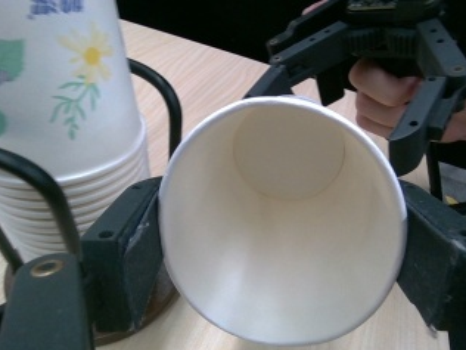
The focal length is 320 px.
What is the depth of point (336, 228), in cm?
10.4
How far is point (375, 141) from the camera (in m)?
0.398
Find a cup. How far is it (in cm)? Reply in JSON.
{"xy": [308, 254], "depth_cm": 10.4}
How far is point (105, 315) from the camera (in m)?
0.070
